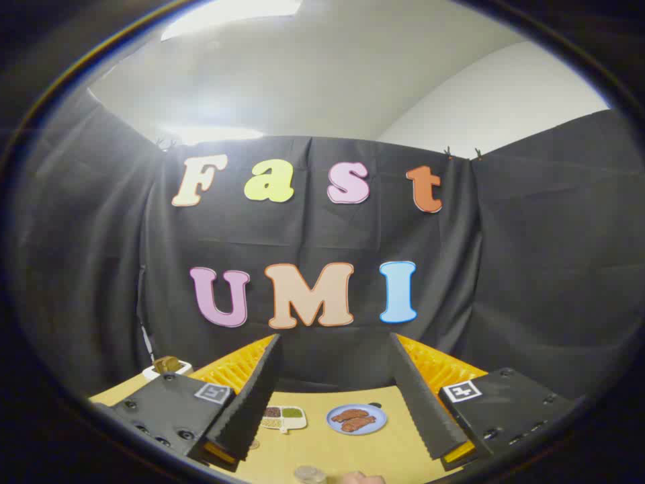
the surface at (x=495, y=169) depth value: 0.768 m
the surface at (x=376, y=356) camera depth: 0.773 m
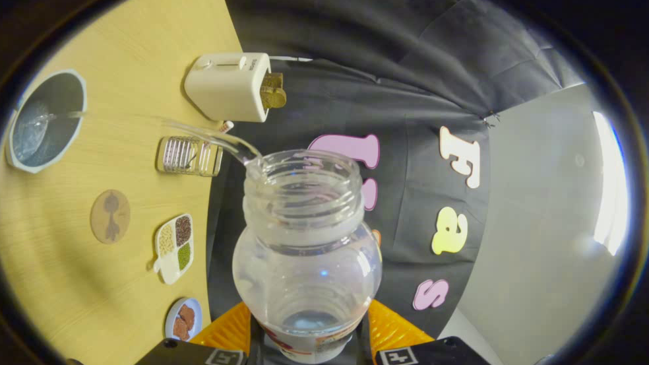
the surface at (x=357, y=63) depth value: 0.828 m
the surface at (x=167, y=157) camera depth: 0.307 m
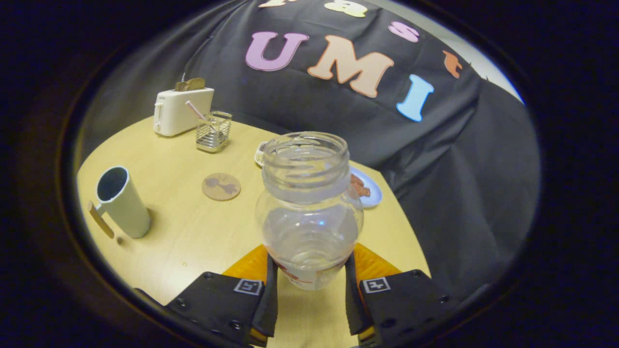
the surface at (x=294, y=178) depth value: 0.065 m
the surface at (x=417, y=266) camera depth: 0.289 m
